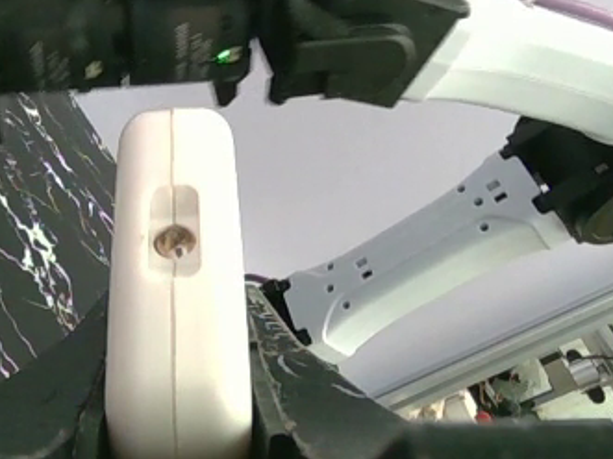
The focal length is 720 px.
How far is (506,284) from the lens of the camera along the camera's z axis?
91.7 centimetres

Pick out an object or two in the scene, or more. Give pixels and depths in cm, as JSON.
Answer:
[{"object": "white remote control", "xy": [178, 252], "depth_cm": 8.7}]

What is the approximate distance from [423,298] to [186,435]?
46.2 cm

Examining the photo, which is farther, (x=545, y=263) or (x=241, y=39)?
(x=545, y=263)

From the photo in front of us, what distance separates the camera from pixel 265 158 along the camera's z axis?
859mm

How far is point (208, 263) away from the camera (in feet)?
0.284

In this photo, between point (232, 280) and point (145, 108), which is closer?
point (232, 280)

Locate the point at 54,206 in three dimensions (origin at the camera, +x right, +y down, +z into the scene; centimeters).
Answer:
(-21.8, -2.0, 60.3)

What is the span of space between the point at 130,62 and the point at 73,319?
0.310 m

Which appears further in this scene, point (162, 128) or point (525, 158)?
point (525, 158)

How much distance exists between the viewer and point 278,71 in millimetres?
305

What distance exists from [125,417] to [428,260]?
0.448m

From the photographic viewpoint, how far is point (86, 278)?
1.950ft

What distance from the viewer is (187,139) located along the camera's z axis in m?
0.097

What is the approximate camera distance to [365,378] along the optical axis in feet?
3.175

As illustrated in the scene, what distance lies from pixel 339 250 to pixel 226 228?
0.809m

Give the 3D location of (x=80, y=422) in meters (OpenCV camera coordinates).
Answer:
(-0.024, 0.021, 0.076)

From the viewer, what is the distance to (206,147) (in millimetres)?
97
